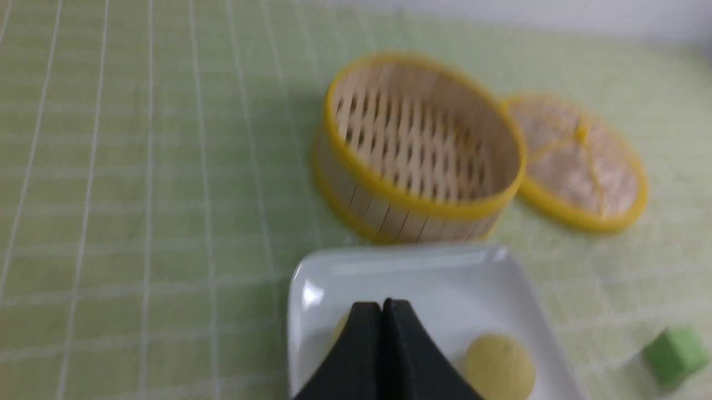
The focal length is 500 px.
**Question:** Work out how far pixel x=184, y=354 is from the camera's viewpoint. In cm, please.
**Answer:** That's 36.5 centimetres.

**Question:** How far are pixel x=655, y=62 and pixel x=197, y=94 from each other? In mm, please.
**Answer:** roughly 892 millimetres

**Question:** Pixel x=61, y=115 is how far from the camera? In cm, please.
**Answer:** Pixel x=61, y=115 sits about 48.2 centimetres away.

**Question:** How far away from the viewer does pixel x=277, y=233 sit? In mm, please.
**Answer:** The depth is 463 millimetres.

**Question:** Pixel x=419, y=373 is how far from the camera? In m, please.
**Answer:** Its depth is about 0.083 metres.

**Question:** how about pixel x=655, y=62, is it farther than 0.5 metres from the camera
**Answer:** yes

